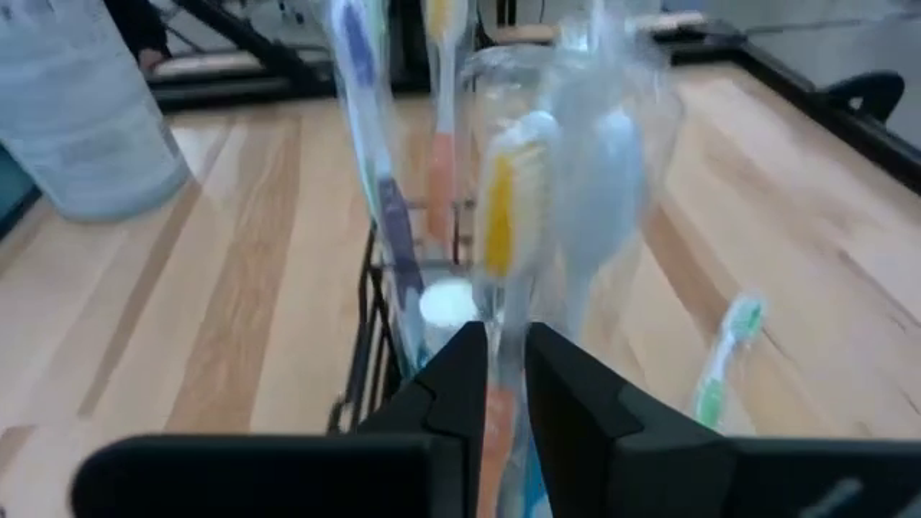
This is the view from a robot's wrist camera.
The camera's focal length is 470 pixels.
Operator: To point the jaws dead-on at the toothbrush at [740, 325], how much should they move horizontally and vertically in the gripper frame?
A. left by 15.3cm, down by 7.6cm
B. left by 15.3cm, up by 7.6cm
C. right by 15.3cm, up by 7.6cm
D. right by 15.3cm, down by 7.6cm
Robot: D
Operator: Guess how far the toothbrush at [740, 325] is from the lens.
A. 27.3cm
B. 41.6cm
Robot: A
